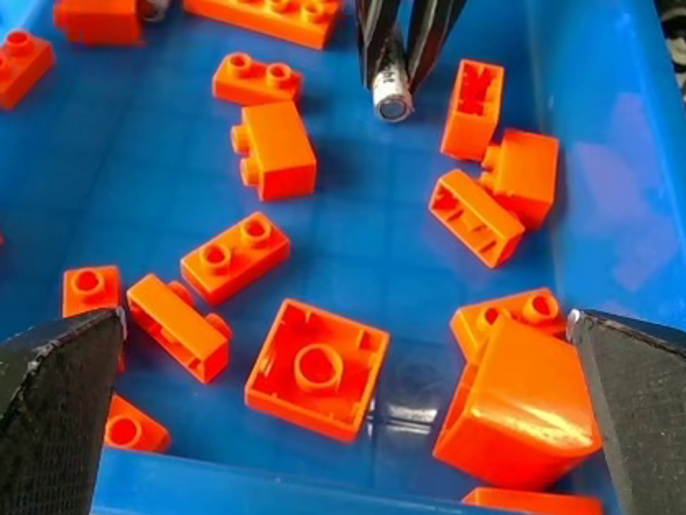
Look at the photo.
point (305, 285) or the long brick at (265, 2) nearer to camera Point (305, 285)
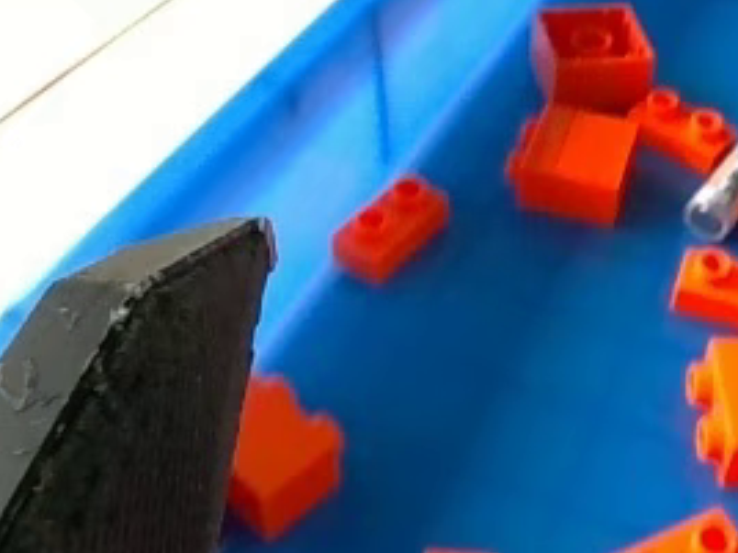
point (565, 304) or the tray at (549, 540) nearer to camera The tray at (549, 540)
